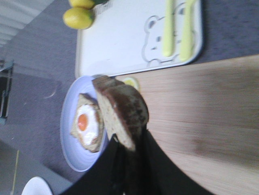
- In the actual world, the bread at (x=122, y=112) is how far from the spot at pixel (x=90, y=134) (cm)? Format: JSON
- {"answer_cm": 33.7}
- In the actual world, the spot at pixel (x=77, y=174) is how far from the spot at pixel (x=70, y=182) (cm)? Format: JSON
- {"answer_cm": 4.2}
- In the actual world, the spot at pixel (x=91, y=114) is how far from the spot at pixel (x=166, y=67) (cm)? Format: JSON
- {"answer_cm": 19.5}
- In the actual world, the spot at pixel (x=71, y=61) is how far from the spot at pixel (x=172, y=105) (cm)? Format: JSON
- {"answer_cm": 40.4}
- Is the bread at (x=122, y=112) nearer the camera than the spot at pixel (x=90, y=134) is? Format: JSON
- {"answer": true}
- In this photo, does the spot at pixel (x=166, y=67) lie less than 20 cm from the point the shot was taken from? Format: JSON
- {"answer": false}
